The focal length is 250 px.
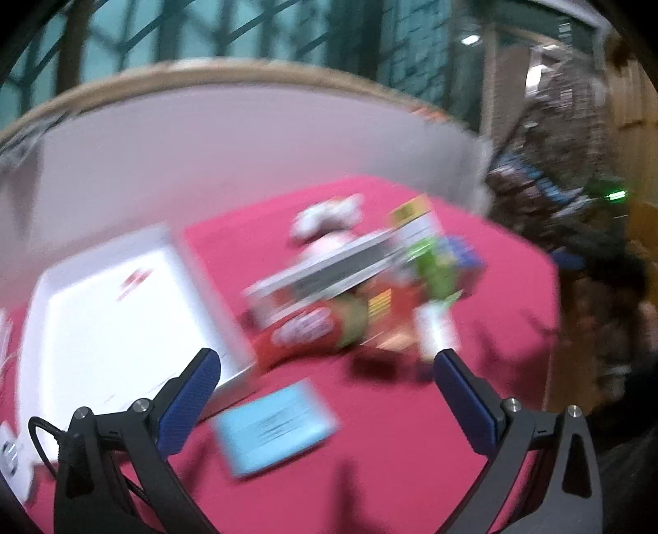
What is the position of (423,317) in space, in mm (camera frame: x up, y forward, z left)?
(-43, 253, -103)

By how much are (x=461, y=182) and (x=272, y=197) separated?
4.367 feet

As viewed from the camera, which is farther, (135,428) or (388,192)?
(388,192)

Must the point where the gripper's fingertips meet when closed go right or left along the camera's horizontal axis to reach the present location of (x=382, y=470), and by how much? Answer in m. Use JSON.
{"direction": "right", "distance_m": 0.048}

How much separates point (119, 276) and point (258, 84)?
0.44m

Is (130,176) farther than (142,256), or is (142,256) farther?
(142,256)

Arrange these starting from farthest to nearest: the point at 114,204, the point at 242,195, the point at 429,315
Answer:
the point at 242,195 > the point at 114,204 > the point at 429,315

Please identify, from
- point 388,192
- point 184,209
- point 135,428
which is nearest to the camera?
point 135,428

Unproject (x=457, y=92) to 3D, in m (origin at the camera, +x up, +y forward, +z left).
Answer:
(1.155, 1.105, -0.820)

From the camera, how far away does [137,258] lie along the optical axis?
335mm

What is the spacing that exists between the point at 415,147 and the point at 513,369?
835mm

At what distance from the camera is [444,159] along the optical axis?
1.03 meters

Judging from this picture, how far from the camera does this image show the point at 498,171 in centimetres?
95.8

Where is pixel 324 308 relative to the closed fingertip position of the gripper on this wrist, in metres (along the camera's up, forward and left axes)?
(0.002, 0.128, 0.002)

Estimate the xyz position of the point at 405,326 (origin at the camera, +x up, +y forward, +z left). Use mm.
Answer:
(-49, 241, -79)

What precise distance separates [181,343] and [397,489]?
0.27m

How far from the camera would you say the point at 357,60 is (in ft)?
2.13

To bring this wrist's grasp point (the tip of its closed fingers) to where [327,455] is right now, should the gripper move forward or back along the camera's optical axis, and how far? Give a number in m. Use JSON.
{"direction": "forward", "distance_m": 0.048}

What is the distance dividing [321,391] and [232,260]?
0.845ft

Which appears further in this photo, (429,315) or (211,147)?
(211,147)

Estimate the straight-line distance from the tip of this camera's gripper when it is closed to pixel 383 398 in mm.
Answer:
141

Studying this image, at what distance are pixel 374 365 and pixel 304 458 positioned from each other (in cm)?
12.5

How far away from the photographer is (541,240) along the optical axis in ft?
3.11

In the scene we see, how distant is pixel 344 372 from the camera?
0.822 feet

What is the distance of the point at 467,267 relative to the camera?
1.045 feet

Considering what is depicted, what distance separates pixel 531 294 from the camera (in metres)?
0.37

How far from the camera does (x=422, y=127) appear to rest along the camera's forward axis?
0.78 metres
